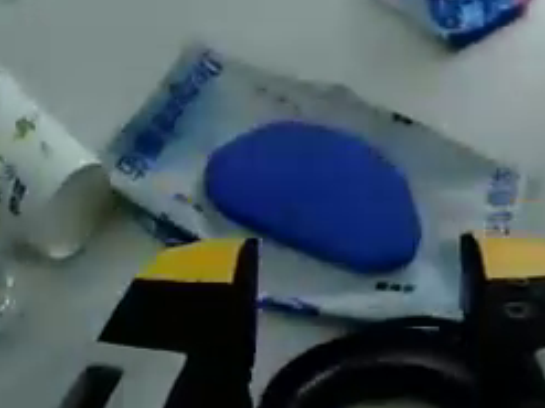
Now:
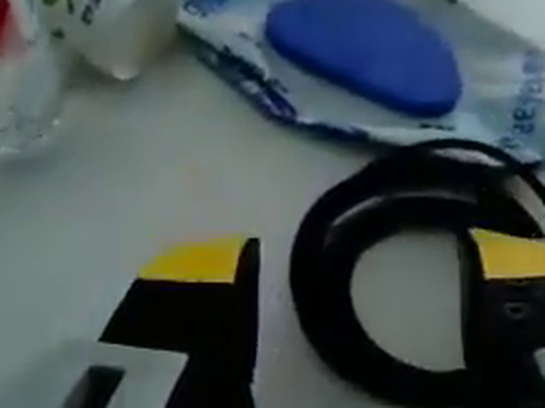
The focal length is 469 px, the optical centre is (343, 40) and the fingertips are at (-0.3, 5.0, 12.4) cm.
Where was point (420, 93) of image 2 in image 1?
[373, 248]
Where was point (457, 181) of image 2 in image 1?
[418, 346]
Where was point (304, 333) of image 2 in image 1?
out of view
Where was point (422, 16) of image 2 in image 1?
[374, 146]
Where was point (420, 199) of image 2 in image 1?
[380, 366]
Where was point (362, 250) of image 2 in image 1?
out of view
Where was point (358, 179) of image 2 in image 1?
[311, 355]
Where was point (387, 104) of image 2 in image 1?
[338, 264]
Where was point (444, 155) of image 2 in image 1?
[403, 329]
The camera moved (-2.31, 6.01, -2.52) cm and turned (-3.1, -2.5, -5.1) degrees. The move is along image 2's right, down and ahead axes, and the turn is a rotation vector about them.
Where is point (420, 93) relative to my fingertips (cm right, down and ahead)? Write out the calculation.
Same point in image 1: (373, 248)
Lens distortion: too large to triangulate
Depth ≈ 23.0 cm
Right of the camera = (x − centre x) × depth ÷ focal length = (420 − 343) × 23.0 ÷ 469 = 3.8 cm
Down from the camera = (y − centre y) × depth ÷ focal length = (93 − 40) × 23.0 ÷ 469 = 2.6 cm
Offset = (right, down, depth) − fingertips = (3.8, 2.6, 23.0) − (-0.3, 5.0, 12.4) = (4.1, -2.4, 10.6) cm
Between the fingers? no
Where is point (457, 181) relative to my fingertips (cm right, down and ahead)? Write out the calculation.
Same point in image 1: (418, 346)
Lens distortion: too large to triangulate
Depth ≈ 19.4 cm
Right of the camera ≈ 5.0 cm
Down from the camera ≈ 6.2 cm
Offset = (right, down, depth) − fingertips = (5.0, 6.2, 19.4) − (-0.3, 5.0, 12.4) = (5.3, 1.2, 7.0) cm
Between the fingers? no
